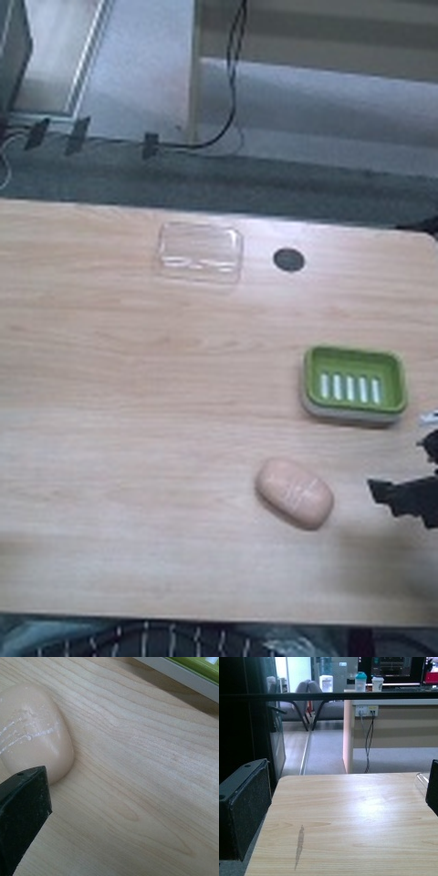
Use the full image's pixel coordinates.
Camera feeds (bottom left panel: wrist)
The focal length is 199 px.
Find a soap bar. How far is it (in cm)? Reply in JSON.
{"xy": [31, 739], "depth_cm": 14.8}
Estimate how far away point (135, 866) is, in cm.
15.0
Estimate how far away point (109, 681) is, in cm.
18.1
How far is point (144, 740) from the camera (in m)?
0.168
